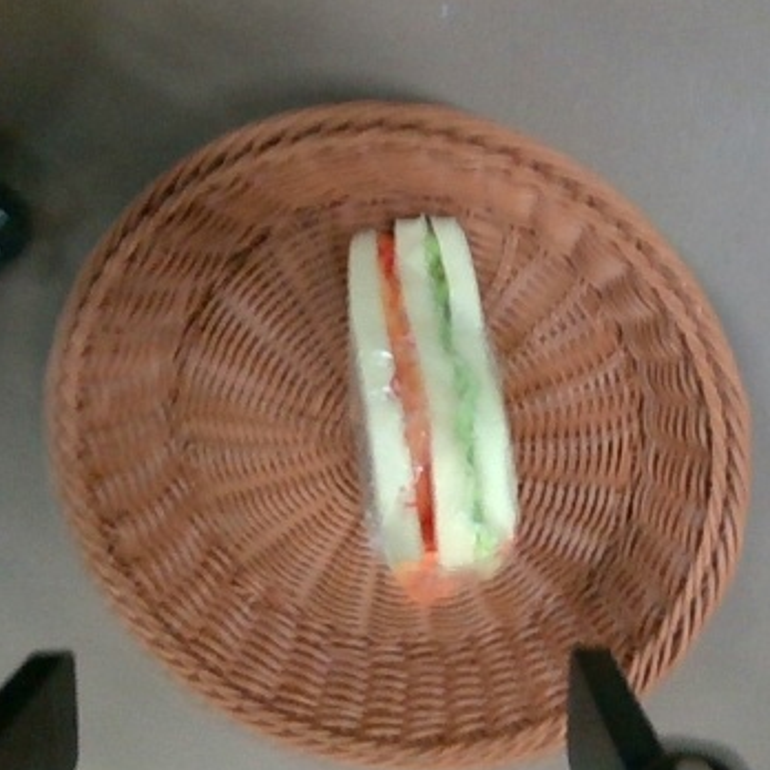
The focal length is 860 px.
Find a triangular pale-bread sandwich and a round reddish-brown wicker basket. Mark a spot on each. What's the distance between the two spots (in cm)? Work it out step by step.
Triangular pale-bread sandwich: pixel (428, 403), depth ≈ 30.7 cm
Round reddish-brown wicker basket: pixel (153, 450), depth ≈ 39.2 cm
Gap in the image plane ≈ 13.1 cm
Depth gap = 39.2 − 30.7 = 8.5 cm
Distance = √(gap in the image plane² + depth gap²) = √(13.1² + 8.5²) = 15.6 cm
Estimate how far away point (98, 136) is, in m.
0.390
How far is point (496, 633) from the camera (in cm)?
40.0
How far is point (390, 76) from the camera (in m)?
0.369
